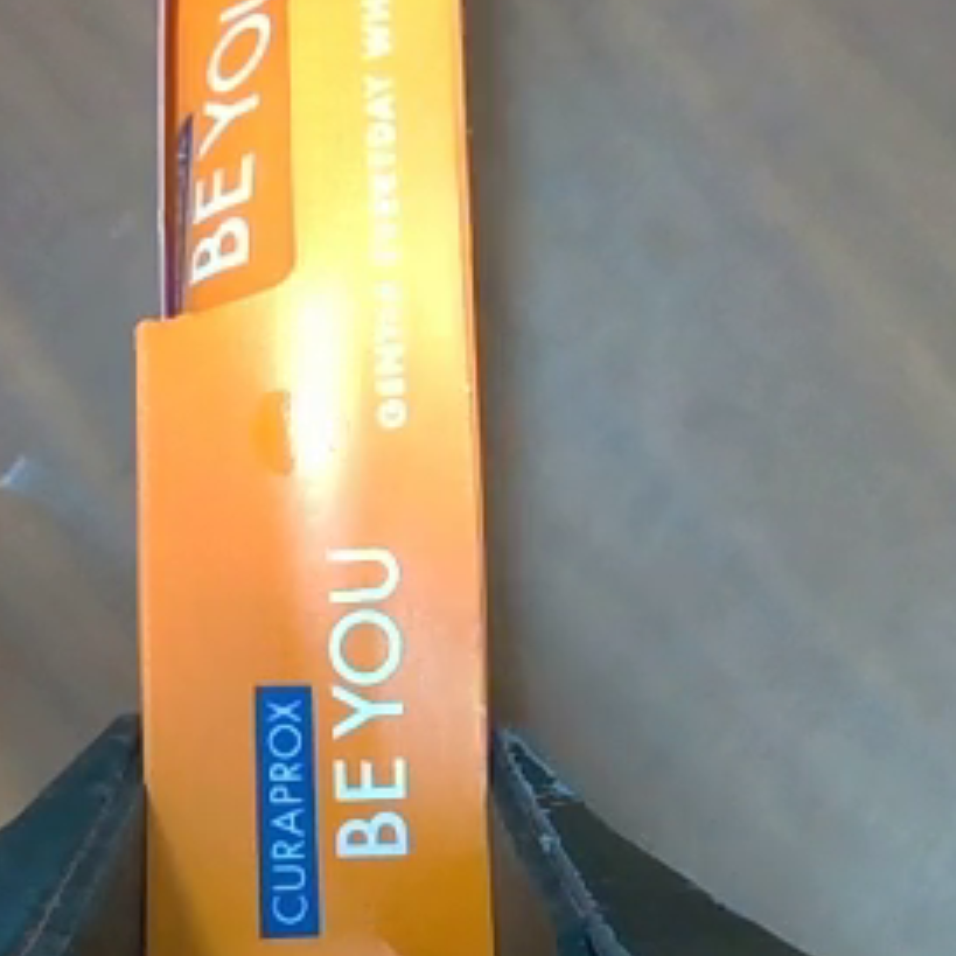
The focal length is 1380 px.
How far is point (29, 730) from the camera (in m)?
0.173
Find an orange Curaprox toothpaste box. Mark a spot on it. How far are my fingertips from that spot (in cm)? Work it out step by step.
Where the fingertips would meet: at (319, 747), depth ~ 14.9 cm
Orange Curaprox toothpaste box: at (309, 358), depth ~ 13.0 cm
Ahead = object depth - fingertip depth = 13.0 - 14.9 = -1.9 cm
Right of the fingertips ~ -0.1 cm
Down from the fingertips ~ -3.9 cm
Straight-line distance = sqrt(ahead**2 + right**2 + down**2) = sqrt((-1.9)**2 + (-0.1)**2 + (-3.9)**2) = 4.3 cm
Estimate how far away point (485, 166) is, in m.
0.173
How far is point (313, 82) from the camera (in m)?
0.135
